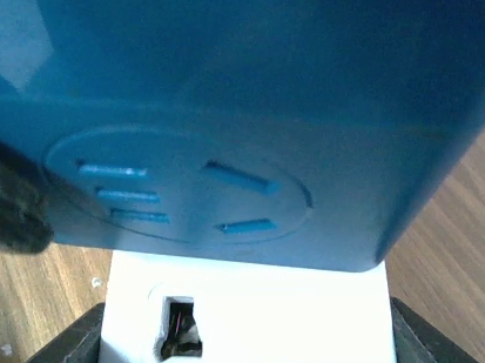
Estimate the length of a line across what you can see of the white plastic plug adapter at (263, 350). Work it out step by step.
Real size ~ 5.0 cm
Endpoints: (100, 350), (393, 350)
Size in the image = 393 - 100 = 293 px
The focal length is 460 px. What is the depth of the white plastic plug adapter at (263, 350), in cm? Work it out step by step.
Distance from the camera = focal length * real size / size in the image = 460 * 5.0 / 293 = 7.8 cm
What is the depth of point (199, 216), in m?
0.067
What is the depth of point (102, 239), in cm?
7.9
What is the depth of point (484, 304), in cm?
11.5
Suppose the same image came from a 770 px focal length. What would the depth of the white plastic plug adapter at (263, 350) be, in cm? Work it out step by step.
Distance from the camera = focal length * real size / size in the image = 770 * 5.0 / 293 = 13.1 cm
